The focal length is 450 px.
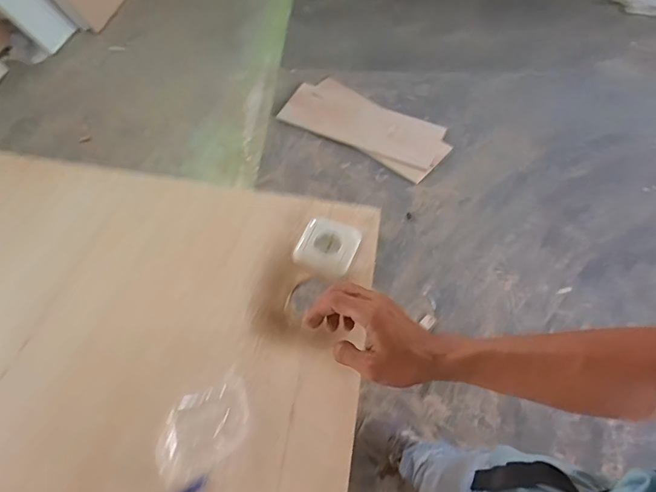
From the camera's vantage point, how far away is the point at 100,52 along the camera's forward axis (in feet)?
6.78

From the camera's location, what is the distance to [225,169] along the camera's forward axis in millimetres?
1716

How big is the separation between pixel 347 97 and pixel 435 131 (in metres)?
0.41

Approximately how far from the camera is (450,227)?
1618mm

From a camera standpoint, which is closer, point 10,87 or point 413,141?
point 413,141

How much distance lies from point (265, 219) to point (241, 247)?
60 mm

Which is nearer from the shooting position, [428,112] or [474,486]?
[474,486]

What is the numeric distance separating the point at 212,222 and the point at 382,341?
0.39 meters

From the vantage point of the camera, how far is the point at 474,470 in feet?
1.87

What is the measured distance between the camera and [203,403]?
1.647 ft

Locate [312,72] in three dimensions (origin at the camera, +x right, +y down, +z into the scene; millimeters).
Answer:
(-73, -802, 2084)

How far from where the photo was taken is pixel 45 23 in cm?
201.9

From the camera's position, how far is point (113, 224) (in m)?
0.68

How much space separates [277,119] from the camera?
189.3 cm

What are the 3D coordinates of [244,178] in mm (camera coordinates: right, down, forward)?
(-322, -260, 1737)

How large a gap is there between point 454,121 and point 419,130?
0.481 ft

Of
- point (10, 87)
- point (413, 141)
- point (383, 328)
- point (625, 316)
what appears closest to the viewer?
point (383, 328)

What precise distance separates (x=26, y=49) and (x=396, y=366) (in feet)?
7.82

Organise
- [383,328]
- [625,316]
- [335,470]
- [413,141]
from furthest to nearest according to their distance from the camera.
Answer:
[413,141], [625,316], [335,470], [383,328]

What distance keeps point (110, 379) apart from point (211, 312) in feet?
0.54

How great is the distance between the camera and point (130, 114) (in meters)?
1.93

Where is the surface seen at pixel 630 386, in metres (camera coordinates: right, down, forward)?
(0.262, 0.122, 0.389)

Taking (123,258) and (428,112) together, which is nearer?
(123,258)
